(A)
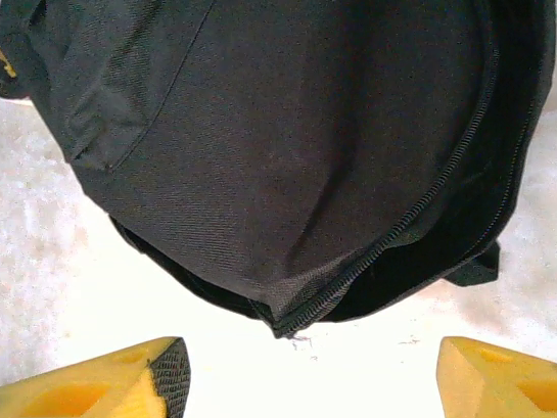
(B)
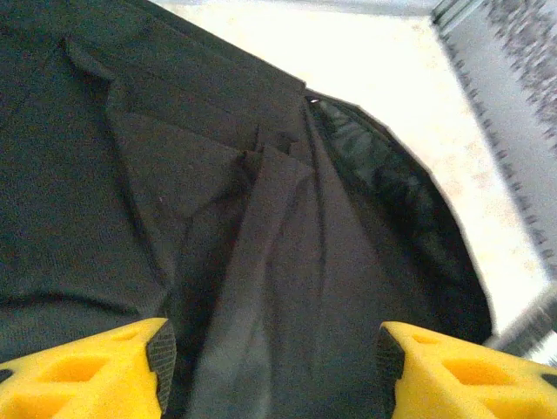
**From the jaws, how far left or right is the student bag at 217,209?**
Estimate: 3.3 cm to the left.

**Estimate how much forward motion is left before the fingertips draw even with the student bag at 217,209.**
10.9 cm from the fingertips.

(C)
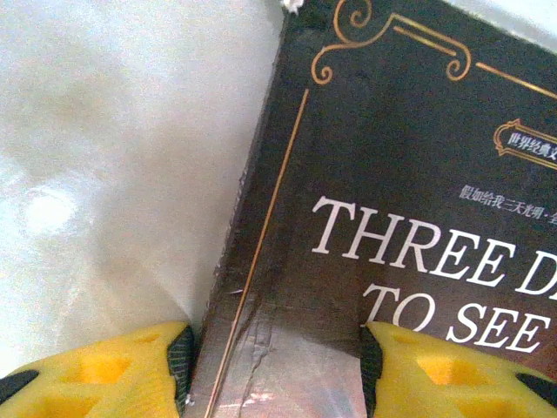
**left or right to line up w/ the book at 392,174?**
Right, I think.

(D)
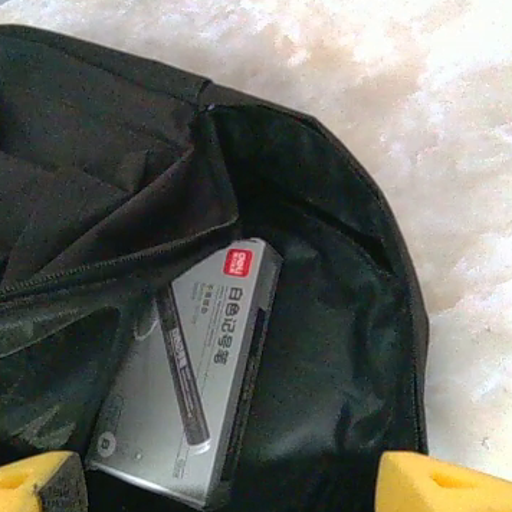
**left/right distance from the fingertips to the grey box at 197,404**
My estimate is 1.6 cm to the left.

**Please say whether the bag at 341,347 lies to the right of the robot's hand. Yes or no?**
Yes

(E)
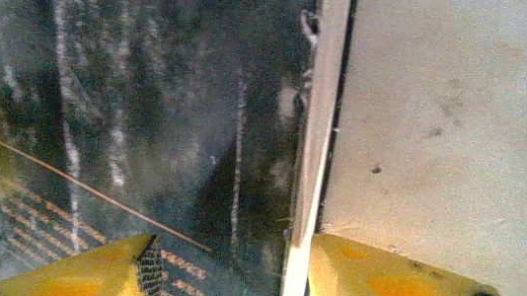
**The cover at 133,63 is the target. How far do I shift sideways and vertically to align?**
Adjust 2.4 cm to the left and 4.1 cm up.

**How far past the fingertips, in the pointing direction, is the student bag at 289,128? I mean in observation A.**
Around 11.4 cm to go.

